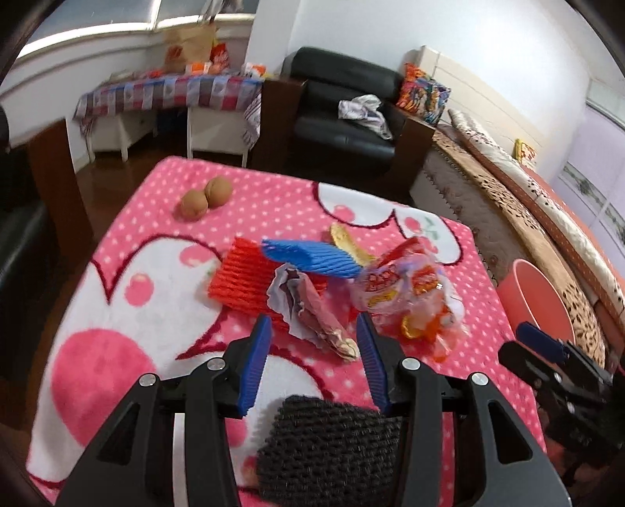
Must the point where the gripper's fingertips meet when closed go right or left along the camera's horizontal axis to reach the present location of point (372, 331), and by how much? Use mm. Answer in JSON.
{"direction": "right", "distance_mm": 26}

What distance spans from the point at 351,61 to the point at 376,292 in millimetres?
1683

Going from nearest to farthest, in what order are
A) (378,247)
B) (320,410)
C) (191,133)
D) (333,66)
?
1. (320,410)
2. (378,247)
3. (191,133)
4. (333,66)

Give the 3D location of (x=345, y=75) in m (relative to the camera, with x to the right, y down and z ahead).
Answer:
(0.206, -1.186, 1.225)

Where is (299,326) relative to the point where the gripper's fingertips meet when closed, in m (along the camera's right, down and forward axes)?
(-0.010, 0.015, 0.037)

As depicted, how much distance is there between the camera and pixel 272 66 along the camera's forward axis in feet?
4.134

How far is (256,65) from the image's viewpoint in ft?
3.431

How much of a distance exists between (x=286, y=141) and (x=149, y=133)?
1.255 m

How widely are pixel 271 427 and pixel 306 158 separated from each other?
120.9cm

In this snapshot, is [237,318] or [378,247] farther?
[378,247]

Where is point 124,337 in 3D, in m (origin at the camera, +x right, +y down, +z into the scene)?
(-0.149, 0.063, 0.137)

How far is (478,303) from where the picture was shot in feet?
0.867

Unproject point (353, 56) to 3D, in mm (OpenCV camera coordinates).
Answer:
(288, -1435, 1256)

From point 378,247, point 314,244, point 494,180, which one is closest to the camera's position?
point 314,244

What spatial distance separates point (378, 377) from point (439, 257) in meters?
0.282

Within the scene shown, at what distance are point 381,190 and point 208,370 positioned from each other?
1363 millimetres

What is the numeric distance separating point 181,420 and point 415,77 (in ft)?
6.041

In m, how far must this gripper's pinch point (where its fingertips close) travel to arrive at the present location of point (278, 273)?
0.053

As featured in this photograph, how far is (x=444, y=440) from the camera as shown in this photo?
137mm

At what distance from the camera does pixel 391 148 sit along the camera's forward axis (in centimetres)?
111.7

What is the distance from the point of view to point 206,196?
9.87 inches

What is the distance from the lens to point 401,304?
177mm

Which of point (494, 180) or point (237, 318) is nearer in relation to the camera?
point (237, 318)

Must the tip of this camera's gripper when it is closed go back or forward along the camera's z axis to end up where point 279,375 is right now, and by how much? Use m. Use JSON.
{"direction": "forward", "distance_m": 0.030}

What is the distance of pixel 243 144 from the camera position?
3.789 ft

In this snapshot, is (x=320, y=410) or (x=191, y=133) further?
(x=191, y=133)

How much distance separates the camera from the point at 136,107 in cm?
86.3
